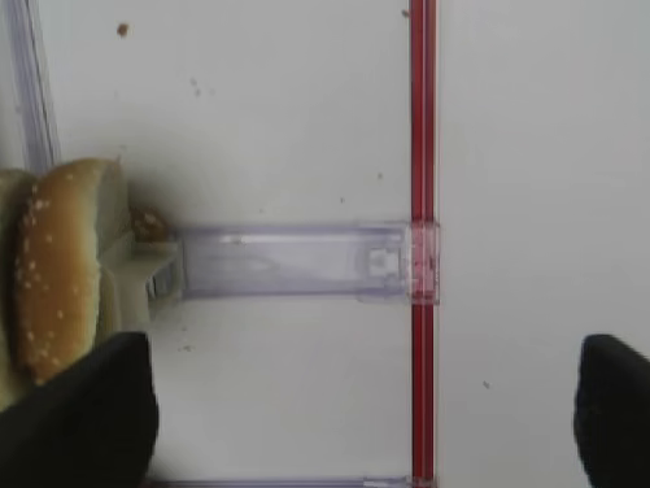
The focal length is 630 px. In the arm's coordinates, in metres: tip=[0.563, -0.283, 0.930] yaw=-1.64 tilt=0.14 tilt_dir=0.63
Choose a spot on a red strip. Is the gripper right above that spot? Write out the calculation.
Red strip: at (424, 412)
Going straight down, the gripper lands at: (397, 186)
Offset right in the image ≈ 0.016 m
Offset up in the image ≈ -0.111 m
Image right, in the arm's axes = (cos(yaw), sin(yaw)) = (cos(-1.64), sin(-1.64)) = (-0.069, -0.998)
Image up, in the arm's axes = (-sin(yaw), cos(yaw)) = (0.998, -0.069)
Move = offset right × image right + offset up × image up = 0.016 × (-0.069, -0.998) + (-0.111) × (0.998, -0.069) = (-0.112, -0.008) m
Target = tip + move = (0.563, -0.283) + (-0.112, -0.008) = (0.451, -0.291) m
Distance to move = √((-0.112)² + (-0.008)²) = 0.112 m
Lined up (within 0.02 m)? 0.112 ≥ 0.02, so no
